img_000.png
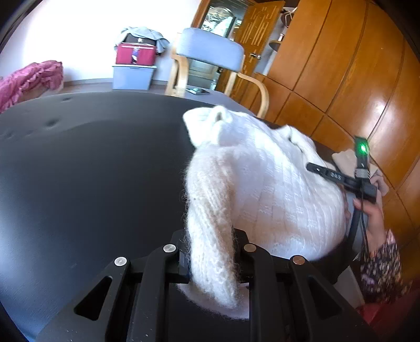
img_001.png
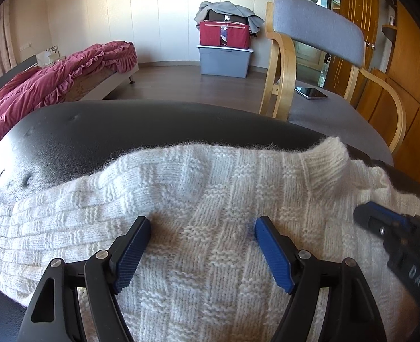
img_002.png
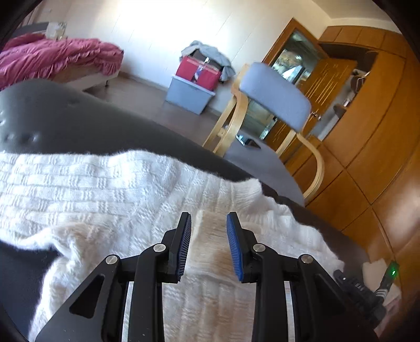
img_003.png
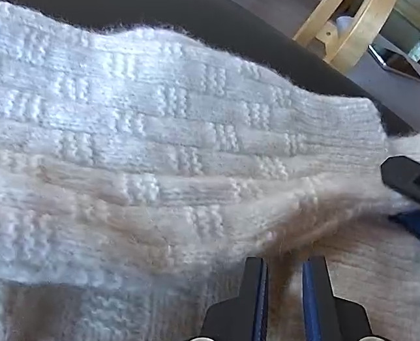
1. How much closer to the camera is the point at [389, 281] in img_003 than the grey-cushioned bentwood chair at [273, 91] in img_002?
55.6 cm.
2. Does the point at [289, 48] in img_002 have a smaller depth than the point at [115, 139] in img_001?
No.
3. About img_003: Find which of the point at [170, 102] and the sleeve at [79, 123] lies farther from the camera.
The point at [170, 102].
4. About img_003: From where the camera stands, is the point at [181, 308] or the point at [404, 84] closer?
The point at [181, 308].
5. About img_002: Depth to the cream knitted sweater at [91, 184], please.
14.1 cm.
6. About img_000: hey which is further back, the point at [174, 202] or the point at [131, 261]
The point at [174, 202].
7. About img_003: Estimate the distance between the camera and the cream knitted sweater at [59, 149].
13.8 cm.
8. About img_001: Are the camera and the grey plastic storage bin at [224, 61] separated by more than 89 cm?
Yes.
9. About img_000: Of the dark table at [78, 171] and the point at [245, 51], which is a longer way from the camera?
The point at [245, 51].
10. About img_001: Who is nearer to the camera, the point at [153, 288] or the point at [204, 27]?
The point at [153, 288].
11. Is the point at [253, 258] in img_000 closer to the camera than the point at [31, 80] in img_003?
Yes.
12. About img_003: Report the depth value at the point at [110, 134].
15.1 cm.
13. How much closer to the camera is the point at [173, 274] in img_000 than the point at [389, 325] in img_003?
8.5 cm.
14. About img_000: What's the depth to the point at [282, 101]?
121.2 cm.
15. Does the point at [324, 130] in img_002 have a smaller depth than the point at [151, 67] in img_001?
Yes.
